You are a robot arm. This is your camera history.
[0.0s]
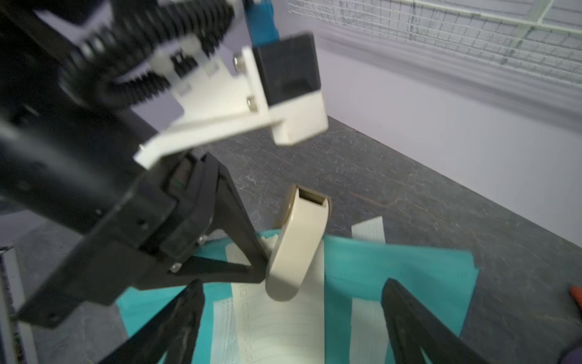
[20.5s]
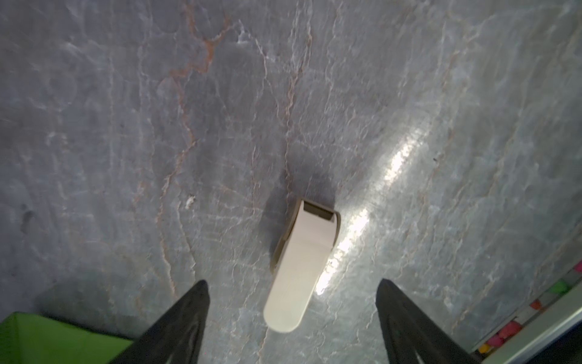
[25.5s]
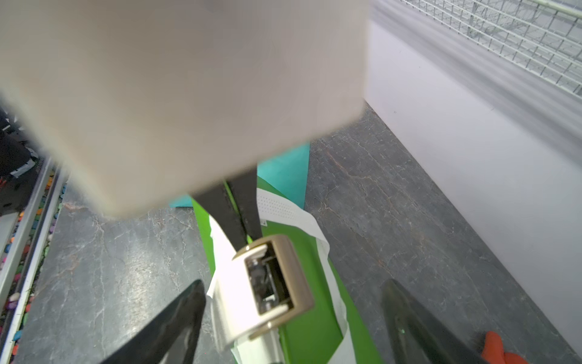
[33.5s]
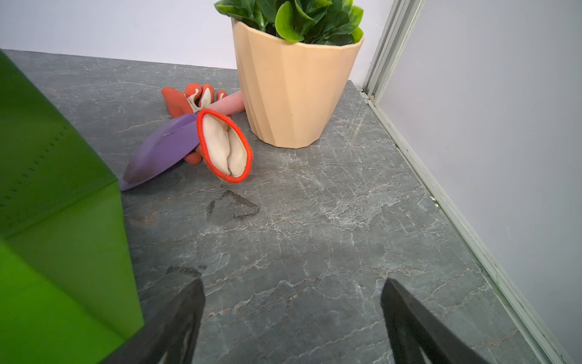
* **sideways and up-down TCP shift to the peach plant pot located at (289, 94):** 0.5 cm left / 6.6 cm up
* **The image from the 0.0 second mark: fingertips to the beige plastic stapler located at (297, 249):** 3.2 cm
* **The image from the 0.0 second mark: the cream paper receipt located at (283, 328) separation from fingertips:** 6.8 cm
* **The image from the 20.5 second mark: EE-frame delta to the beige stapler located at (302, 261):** 0.5 cm right / 0.4 cm up / 1.4 cm forward
